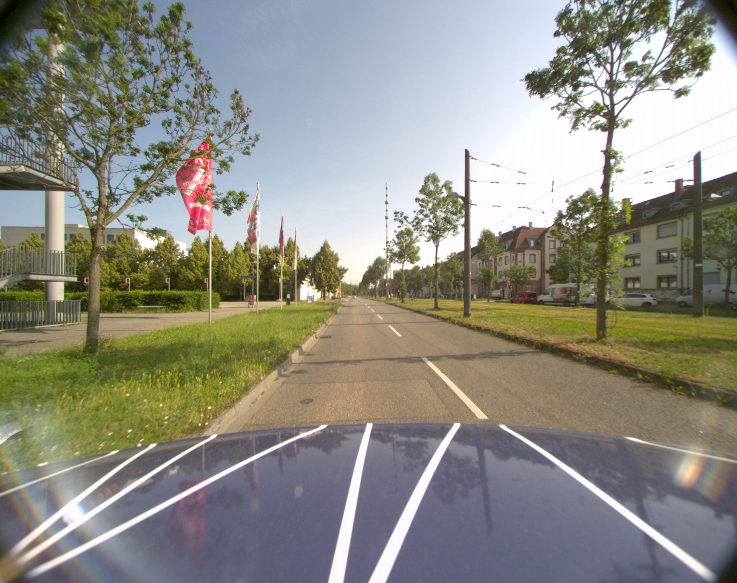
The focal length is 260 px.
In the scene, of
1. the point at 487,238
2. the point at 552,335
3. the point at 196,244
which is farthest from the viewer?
the point at 196,244

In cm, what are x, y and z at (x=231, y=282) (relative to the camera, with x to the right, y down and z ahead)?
(-2335, -199, 4375)

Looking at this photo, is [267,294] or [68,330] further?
[267,294]

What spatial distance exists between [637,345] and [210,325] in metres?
13.9

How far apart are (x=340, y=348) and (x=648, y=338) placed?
375 inches

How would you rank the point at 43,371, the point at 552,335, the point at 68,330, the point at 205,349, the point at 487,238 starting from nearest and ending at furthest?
1. the point at 43,371
2. the point at 205,349
3. the point at 552,335
4. the point at 68,330
5. the point at 487,238

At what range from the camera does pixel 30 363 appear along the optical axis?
5.53 m

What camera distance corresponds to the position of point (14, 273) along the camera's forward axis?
1163 cm

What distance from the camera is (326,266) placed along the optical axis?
4581 cm

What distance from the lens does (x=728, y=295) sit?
24.1m

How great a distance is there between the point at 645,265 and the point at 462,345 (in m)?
42.2

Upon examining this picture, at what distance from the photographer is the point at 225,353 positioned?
6.26 m

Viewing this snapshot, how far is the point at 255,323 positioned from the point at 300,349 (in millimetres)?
5186

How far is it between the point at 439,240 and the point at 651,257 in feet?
106

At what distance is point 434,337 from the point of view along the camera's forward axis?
962 centimetres

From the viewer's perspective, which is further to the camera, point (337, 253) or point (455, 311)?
point (337, 253)

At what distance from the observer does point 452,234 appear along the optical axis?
2074 centimetres

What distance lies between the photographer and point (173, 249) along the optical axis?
4960 centimetres

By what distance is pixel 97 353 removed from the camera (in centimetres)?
566

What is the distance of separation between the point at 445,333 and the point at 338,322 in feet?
21.4

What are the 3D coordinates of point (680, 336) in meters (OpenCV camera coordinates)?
(9.98, 1.35, 8.32)

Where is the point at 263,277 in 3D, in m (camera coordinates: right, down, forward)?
(-20.81, -3.35, 50.66)

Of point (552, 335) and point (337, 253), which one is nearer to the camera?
point (552, 335)
